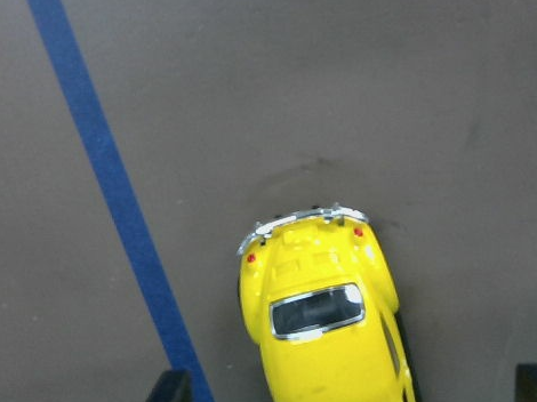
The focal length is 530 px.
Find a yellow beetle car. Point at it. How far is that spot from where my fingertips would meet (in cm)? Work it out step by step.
Where the fingertips would meet: pixel (349, 378), depth ≈ 16.0 cm
Yellow beetle car: pixel (320, 304), depth ≈ 14.2 cm
Forward = object depth - fingertip depth = 14.2 - 16.0 = -1.8 cm
Right of the fingertips ≈ -0.9 cm
Down from the fingertips ≈ -2.6 cm
Total distance = sqrt(forward^2 + right^2 + down^2) = sqrt((-1.8)^2 + (-0.9)^2 + (-2.6)^2) = 3.3 cm
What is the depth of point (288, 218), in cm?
17.0
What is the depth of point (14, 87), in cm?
16.8
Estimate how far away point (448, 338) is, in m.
0.179
